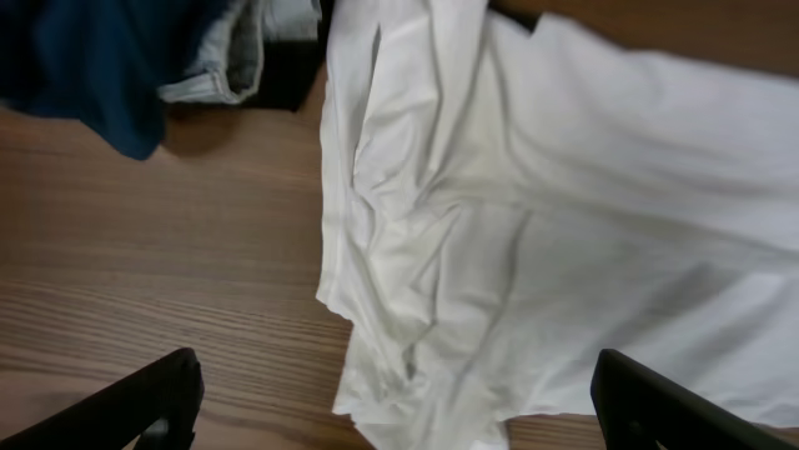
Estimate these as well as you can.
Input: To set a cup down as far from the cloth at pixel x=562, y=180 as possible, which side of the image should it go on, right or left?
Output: Left
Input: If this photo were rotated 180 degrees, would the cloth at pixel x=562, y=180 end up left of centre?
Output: Yes
